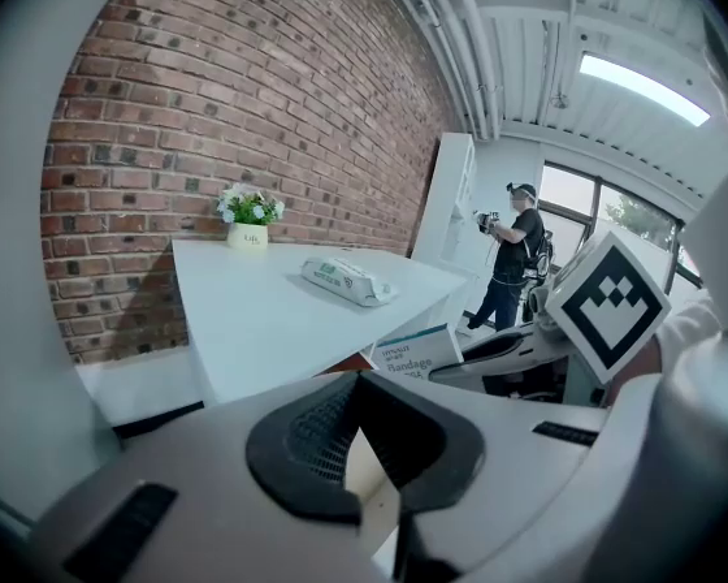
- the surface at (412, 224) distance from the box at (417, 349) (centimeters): 170
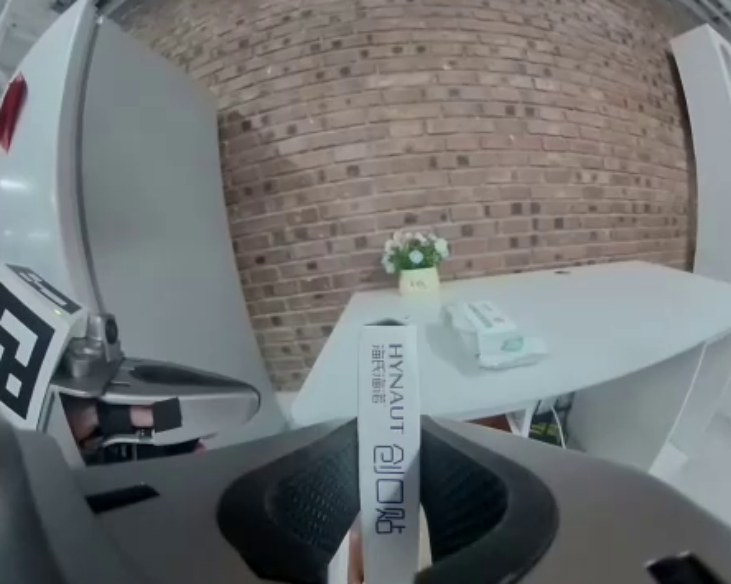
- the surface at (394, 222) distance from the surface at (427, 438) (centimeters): 77
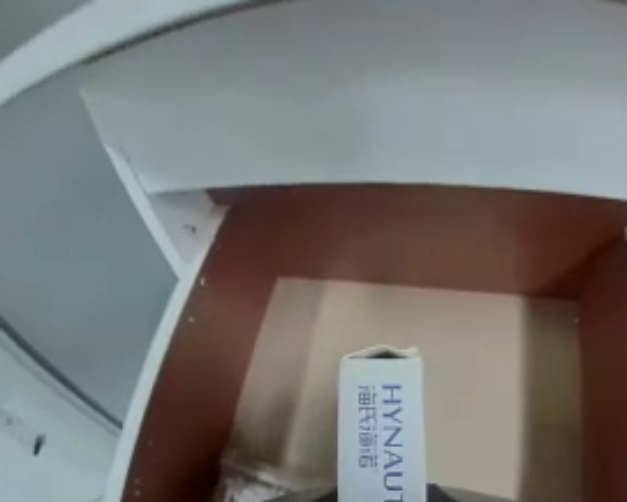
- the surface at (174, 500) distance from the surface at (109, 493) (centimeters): 5
